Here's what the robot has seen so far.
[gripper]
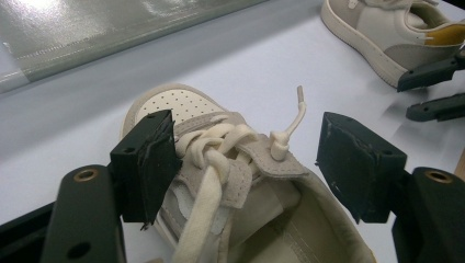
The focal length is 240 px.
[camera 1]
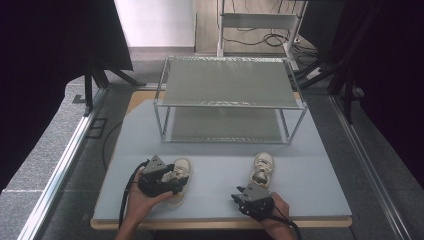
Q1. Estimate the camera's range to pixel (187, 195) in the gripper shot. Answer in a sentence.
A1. Looking through the camera, pixel (187, 195) in the gripper shot is about 8.2 cm away.

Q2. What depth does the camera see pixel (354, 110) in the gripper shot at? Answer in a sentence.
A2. The estimated depth of pixel (354, 110) in the gripper shot from the camera is 21.6 cm.

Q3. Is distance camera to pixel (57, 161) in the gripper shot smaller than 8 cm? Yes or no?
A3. No.

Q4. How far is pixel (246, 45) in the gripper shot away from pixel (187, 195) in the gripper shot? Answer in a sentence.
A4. Pixel (246, 45) in the gripper shot and pixel (187, 195) in the gripper shot are 20.1 cm apart.

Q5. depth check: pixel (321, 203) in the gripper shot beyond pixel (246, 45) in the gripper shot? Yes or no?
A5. No.

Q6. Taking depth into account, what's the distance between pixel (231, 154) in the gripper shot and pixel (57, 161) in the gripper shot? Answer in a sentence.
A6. Measured point to point, pixel (231, 154) in the gripper shot and pixel (57, 161) in the gripper shot are 12.2 cm apart.

